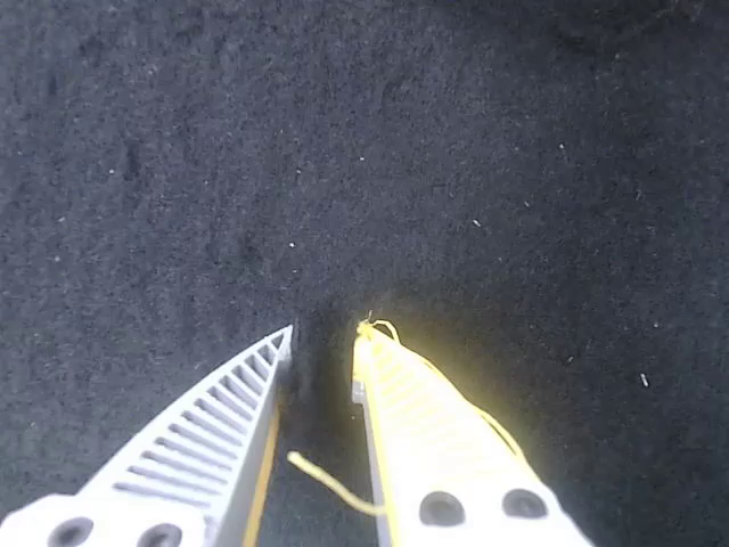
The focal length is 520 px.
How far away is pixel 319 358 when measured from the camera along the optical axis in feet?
0.446

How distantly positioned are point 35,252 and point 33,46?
0.057m

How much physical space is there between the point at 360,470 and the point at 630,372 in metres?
0.075

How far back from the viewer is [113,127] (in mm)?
139

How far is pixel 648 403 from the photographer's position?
0.135m

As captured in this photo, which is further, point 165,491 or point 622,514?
point 622,514

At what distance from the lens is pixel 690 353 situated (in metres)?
0.136

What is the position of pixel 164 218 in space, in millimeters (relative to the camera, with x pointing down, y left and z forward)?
(-13, 50, 138)

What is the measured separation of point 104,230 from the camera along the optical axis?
0.138m

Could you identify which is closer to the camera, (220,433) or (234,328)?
(220,433)

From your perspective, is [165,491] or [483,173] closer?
[165,491]

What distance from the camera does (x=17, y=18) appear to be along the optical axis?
142mm

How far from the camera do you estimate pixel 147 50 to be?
0.460 ft

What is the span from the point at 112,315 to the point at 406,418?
0.085 m

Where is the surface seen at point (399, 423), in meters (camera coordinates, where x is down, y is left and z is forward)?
(0.029, -0.009, 0.096)

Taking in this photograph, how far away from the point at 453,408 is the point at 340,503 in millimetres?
55

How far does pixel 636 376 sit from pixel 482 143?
0.240ft

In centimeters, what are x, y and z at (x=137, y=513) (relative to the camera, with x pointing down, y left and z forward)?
(3.2, 2.8, 6.8)

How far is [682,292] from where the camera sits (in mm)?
137

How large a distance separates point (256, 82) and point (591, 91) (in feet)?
0.295

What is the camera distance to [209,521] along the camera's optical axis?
70 millimetres
